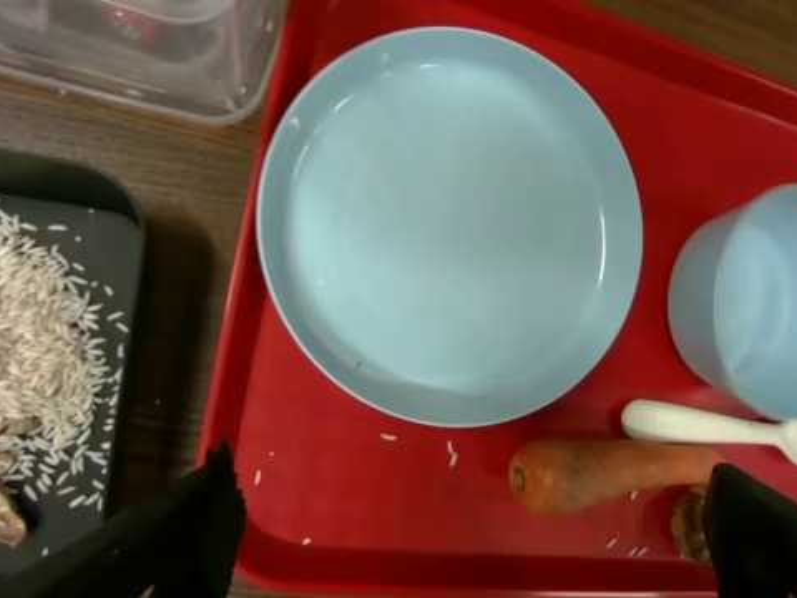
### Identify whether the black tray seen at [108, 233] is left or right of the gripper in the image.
left

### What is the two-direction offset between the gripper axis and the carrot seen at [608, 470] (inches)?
right by 2.6 in, then down by 4.5 in

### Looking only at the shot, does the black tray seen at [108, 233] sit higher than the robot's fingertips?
yes

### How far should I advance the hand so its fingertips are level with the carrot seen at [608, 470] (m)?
around 0.126 m

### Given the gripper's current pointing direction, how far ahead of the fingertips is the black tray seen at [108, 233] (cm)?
around 14.3 cm

